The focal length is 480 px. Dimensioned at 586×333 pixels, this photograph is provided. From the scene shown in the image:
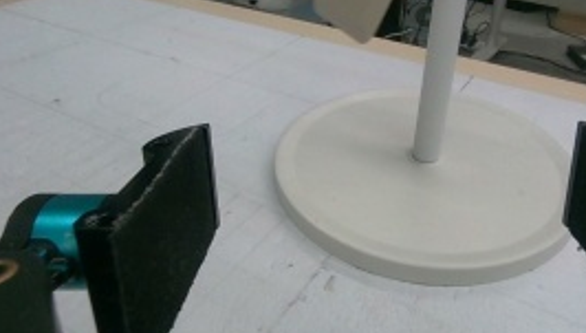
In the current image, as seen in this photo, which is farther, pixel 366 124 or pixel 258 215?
pixel 366 124

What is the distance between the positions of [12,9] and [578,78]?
2.005 m

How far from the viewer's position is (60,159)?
0.358 meters

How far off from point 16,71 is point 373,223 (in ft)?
1.298

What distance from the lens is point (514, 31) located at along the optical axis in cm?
234.7

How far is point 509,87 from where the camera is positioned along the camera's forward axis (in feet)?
1.428

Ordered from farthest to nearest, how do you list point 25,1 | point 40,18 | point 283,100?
point 25,1, point 40,18, point 283,100

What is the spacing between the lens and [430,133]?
1.011 ft

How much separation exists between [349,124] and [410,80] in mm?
122

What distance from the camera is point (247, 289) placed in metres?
0.255

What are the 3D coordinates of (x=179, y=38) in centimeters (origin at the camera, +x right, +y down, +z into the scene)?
(-12.7, -14.5, 54.7)

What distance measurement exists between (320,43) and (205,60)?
128mm

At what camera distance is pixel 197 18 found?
0.603 meters

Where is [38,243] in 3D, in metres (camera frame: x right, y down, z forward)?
(-0.038, 0.011, 0.076)

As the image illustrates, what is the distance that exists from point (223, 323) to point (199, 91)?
0.252 m

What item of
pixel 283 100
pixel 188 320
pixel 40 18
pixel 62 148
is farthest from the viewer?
pixel 40 18

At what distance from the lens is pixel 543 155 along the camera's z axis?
0.322 metres

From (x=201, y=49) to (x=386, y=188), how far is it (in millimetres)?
307

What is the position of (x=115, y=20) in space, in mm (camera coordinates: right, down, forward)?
(-216, -179, 600)

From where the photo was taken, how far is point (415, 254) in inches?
9.96

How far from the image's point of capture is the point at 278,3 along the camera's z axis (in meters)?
2.786
